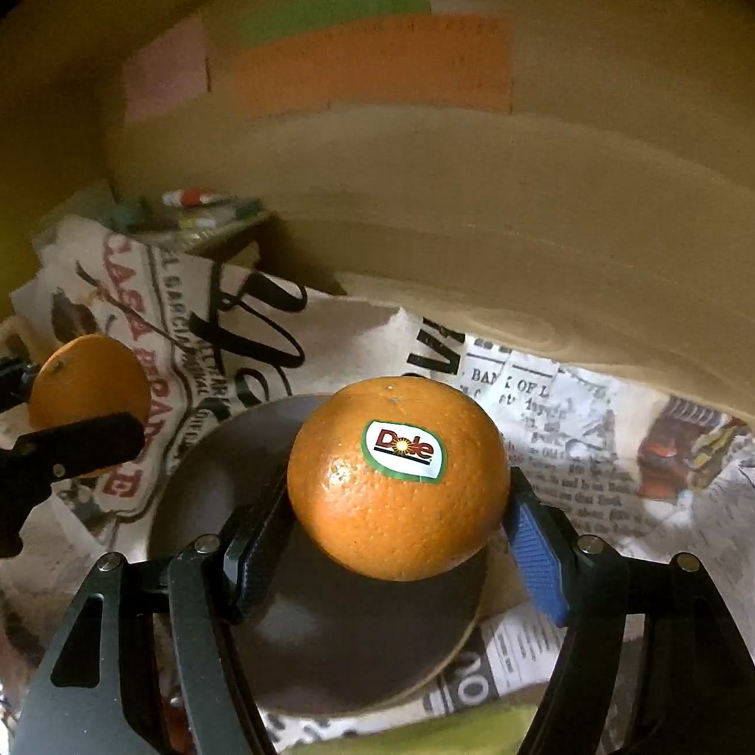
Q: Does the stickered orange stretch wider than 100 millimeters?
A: Nope.
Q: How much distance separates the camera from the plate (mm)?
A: 208 millimeters.
